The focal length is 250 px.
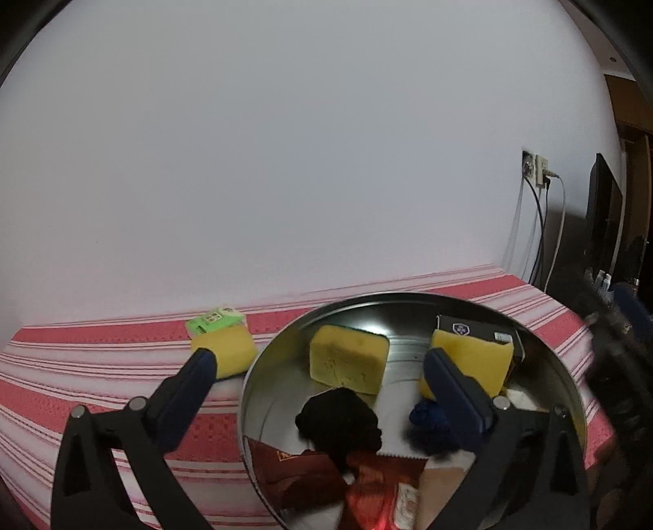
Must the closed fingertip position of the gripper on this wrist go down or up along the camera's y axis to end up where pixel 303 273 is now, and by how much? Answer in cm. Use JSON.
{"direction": "up", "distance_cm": 4.3}

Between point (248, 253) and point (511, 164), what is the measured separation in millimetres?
581

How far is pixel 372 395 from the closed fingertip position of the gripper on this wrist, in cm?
10.8

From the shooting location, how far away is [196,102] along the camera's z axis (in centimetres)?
23.1

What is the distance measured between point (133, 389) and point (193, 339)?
4.04 inches

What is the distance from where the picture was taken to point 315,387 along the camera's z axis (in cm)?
20.8

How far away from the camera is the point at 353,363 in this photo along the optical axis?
0.636ft

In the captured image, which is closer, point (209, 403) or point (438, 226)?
point (209, 403)

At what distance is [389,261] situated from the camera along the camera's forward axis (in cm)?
42.3

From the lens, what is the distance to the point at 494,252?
0.492m

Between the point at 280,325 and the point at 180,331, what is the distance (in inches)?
5.75

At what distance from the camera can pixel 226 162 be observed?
0.285 metres

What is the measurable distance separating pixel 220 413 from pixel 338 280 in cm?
27.7

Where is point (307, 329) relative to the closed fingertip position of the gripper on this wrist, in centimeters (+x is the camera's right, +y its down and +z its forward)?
(-1.5, 1.1, 9.4)

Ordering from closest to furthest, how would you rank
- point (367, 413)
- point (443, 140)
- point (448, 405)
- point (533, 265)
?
point (448, 405) → point (367, 413) → point (443, 140) → point (533, 265)

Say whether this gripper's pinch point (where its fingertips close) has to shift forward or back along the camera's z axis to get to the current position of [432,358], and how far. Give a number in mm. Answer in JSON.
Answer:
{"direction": "back", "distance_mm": 33}

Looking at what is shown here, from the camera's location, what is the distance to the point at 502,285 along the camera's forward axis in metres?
0.417

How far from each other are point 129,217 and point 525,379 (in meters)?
0.516

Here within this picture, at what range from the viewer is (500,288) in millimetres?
408

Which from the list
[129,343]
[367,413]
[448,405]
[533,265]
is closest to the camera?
[448,405]

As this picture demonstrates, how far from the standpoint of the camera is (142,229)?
0.940 feet

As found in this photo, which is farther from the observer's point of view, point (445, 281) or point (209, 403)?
point (445, 281)

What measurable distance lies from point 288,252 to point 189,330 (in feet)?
0.587

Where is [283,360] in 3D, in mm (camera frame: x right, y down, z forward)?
(-34, 69, 204)

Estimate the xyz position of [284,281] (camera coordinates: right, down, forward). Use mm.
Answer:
(-62, 5, 387)

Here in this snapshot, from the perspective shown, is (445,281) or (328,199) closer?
(328,199)

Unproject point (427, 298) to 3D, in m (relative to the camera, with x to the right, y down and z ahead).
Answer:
(0.114, 0.022, 0.260)
